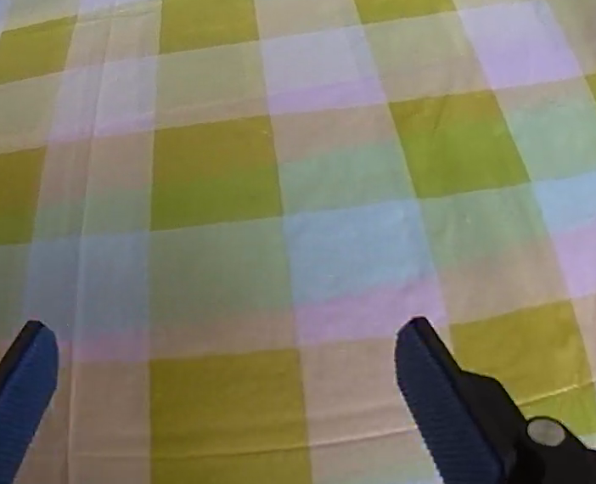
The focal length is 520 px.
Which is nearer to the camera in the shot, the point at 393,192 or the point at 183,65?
the point at 393,192

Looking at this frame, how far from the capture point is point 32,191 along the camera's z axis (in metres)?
0.224

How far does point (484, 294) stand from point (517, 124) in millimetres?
90

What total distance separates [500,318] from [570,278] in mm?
38

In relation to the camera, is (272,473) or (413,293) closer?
(272,473)

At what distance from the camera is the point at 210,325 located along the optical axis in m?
0.195

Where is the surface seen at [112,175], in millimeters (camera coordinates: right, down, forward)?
(-85, -30, 228)

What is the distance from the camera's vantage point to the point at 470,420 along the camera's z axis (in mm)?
81

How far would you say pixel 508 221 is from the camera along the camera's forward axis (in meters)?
0.212

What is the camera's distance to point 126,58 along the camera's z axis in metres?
0.265

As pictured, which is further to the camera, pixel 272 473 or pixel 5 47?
pixel 5 47

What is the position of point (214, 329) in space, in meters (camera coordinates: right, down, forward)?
(-0.031, 0.033, 0.194)

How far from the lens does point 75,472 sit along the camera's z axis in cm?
16.7

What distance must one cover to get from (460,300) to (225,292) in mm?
92

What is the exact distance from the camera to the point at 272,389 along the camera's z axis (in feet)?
0.602

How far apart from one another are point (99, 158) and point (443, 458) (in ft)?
0.670

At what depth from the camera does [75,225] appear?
21.6cm

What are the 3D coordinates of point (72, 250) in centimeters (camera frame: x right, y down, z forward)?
(-9.6, 0.5, 21.0)

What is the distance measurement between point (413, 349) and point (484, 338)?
0.326 ft

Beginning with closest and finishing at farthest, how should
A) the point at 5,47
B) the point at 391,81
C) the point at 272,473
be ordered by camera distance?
1. the point at 272,473
2. the point at 391,81
3. the point at 5,47

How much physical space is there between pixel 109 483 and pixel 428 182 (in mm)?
176

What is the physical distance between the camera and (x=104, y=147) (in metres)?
0.236

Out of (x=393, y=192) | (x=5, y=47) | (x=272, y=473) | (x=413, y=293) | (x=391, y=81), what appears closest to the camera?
(x=272, y=473)
